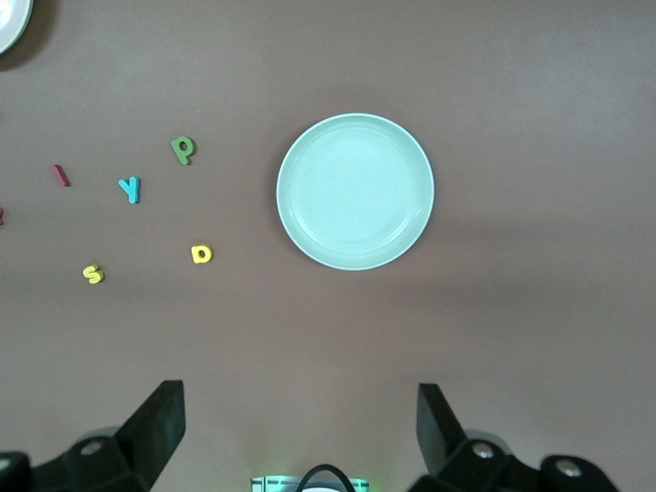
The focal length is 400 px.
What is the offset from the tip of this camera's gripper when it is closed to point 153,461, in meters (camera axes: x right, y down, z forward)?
(-0.045, 0.008, -0.040)

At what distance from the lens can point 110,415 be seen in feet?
2.040

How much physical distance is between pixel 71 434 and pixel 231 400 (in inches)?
10.59

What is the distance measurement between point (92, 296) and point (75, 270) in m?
0.044

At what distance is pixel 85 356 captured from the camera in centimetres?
59.1

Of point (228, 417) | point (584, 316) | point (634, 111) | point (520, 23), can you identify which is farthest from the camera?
point (228, 417)

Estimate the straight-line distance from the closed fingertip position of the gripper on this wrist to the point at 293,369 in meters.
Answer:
0.456

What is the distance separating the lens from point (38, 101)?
1.597 ft

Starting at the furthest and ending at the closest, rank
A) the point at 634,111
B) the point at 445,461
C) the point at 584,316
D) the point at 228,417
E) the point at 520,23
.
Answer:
the point at 228,417 → the point at 584,316 → the point at 634,111 → the point at 520,23 → the point at 445,461

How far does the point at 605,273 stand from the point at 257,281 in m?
0.493

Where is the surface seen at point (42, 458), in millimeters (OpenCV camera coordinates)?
(-470, 344, 642)

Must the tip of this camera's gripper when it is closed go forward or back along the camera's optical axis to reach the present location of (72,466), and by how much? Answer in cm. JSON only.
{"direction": "back", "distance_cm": 6.5}

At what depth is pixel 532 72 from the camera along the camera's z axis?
1.586ft

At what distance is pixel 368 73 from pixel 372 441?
1.809 feet

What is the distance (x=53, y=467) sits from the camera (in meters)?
0.104

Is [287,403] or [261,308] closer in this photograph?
[261,308]

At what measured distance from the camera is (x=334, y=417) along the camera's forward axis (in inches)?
24.69

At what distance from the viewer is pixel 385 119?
0.472 metres

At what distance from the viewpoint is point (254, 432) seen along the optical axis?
63.4 centimetres

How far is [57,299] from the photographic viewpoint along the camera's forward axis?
1.849 feet

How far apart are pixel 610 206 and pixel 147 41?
63.0 cm

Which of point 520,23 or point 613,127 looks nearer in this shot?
point 520,23

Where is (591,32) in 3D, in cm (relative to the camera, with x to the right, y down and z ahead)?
(31.3, -25.8, 47.1)

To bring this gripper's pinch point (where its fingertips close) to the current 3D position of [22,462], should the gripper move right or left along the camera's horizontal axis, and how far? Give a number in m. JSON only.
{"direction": "left", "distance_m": 0.076}

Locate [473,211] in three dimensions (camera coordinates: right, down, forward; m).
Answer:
(0.191, -0.048, 0.532)

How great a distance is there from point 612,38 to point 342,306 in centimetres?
47.6

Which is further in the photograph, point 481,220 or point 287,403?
point 287,403
